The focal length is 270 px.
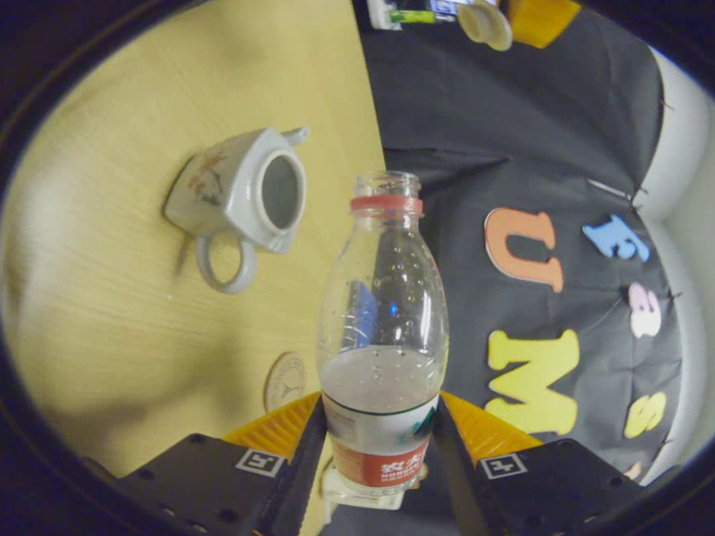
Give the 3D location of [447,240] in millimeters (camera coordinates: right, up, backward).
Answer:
(272, 95, -757)

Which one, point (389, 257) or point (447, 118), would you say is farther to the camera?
point (447, 118)

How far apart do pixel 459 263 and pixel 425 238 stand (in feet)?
0.454

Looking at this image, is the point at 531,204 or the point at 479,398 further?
the point at 531,204

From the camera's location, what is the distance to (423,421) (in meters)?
0.100

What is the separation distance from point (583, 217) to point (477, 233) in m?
0.613

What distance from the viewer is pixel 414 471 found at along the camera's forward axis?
106 mm

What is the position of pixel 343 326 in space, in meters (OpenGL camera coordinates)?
(-0.006, -0.026, -0.100)

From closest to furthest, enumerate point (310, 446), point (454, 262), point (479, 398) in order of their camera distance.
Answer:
point (310, 446)
point (479, 398)
point (454, 262)

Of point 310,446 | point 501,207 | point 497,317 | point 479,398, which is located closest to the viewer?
point 310,446

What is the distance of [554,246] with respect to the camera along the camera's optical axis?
2.410 ft

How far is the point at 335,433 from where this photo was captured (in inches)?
4.20

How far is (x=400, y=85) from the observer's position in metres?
0.756

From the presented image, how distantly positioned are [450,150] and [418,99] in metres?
0.309

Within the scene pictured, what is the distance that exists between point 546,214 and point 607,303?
1.505 ft

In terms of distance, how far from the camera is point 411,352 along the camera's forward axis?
0.315ft

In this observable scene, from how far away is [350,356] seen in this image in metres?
0.098

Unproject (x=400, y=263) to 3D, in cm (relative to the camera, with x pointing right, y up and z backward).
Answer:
(1.7, 0.2, -10.1)

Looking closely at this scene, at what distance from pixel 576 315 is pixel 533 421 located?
0.399m

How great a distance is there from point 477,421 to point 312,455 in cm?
7.7

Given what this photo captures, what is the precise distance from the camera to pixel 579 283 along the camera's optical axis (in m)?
0.652

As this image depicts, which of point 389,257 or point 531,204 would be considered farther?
point 531,204

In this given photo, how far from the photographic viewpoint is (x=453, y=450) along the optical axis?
0.076 metres
